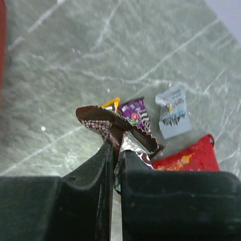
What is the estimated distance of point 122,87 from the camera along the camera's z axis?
37.7 centimetres

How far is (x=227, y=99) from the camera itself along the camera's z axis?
0.49 m

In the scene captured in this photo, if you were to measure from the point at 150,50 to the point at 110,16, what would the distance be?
10.2 centimetres

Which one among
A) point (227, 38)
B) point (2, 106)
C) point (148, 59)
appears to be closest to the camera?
point (2, 106)

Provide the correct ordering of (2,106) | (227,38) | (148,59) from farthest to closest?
(227,38) → (148,59) → (2,106)

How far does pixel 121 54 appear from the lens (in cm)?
38.2

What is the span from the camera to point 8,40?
1.017 ft

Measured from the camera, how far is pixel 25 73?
315 millimetres

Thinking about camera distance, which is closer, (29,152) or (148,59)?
(29,152)

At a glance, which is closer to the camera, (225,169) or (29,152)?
(29,152)

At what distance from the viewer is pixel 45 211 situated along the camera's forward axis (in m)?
0.03

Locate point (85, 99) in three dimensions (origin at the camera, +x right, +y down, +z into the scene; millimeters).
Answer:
(-62, -36, 347)

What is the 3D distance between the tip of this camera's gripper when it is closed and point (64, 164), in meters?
0.21

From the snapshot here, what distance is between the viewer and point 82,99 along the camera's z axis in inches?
13.61

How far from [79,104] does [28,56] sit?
0.363 feet

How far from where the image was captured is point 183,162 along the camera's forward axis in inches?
14.32

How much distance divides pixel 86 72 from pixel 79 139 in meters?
0.12

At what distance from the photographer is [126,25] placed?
392mm

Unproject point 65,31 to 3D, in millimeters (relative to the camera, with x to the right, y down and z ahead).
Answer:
(-96, -155, 345)

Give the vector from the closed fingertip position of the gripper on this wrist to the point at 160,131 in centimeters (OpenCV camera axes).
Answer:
(8.0, 0.7, 25.1)

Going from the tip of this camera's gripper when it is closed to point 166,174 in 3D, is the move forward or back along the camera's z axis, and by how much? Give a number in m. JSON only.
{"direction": "back", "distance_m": 0.115}

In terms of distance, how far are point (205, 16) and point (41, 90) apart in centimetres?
43.1

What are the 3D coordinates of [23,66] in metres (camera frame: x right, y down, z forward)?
(-0.153, -0.086, 0.315)

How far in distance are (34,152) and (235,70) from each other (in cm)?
51.2

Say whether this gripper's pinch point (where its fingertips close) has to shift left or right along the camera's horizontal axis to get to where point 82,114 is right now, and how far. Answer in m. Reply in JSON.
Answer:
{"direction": "left", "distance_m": 0.028}

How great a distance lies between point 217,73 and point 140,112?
0.854 ft

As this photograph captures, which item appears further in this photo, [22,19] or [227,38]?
[227,38]
